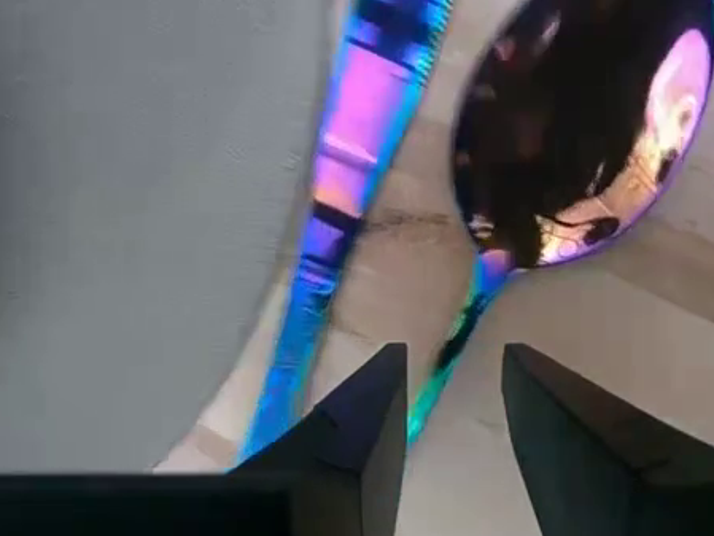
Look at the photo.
the surface at (x=676, y=121) depth (from camera): 8.4 centimeters.
the surface at (x=247, y=504)/the surface at (x=150, y=229) closer to camera: The surface at (x=247, y=504).
the surface at (x=388, y=435) distance from lens: 7.0 centimeters.
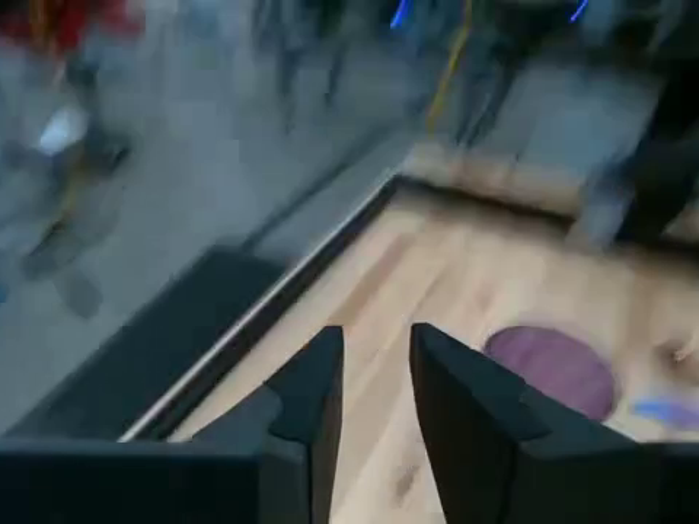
the surface at (x=155, y=181) depth (from camera): 249.5 centimeters.
the surface at (x=491, y=179)/the surface at (x=238, y=339) closer to camera: The surface at (x=238, y=339).
the surface at (x=540, y=275) distance from lens: 61.4 centimeters.
